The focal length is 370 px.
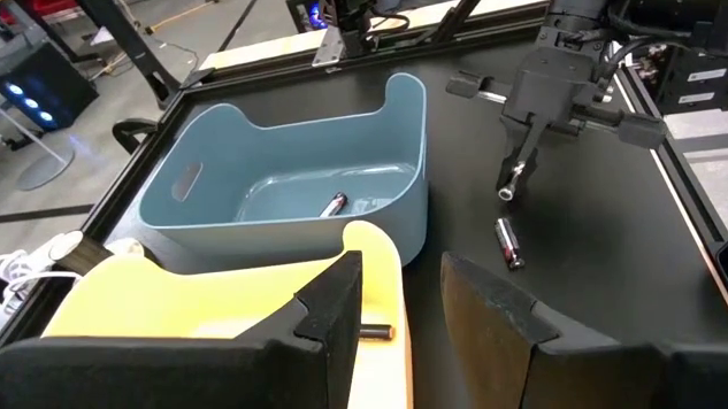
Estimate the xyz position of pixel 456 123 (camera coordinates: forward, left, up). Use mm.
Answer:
(520, -129, 113)

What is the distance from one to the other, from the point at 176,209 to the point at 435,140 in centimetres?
33.2

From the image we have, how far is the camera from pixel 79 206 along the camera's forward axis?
2.272m

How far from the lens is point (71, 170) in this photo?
2.628 meters

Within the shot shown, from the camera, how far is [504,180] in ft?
1.192

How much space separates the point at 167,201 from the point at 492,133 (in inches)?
15.77

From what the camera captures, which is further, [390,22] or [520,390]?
[390,22]

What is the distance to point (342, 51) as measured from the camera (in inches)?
28.37

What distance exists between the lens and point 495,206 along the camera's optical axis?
15.99 inches

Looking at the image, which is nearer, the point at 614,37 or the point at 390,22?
the point at 614,37

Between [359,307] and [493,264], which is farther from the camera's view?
[493,264]

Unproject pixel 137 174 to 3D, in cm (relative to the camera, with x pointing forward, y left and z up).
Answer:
(67.2, 40.9, 5.5)

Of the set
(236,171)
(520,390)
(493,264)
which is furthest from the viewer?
(236,171)

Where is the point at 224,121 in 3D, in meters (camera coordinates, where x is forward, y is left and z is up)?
(0.484, 0.180, 0.108)

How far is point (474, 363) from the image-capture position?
0.080 metres

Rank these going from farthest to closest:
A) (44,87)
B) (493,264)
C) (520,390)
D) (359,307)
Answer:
(44,87) → (493,264) → (359,307) → (520,390)

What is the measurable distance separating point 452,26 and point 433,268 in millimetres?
453

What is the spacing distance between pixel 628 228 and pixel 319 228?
0.290 m

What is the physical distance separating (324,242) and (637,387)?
28.8cm

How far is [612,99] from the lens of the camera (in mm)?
471

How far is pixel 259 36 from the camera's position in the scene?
3.074 meters

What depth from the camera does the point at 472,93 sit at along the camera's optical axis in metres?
0.342

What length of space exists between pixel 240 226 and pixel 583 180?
35.4 cm
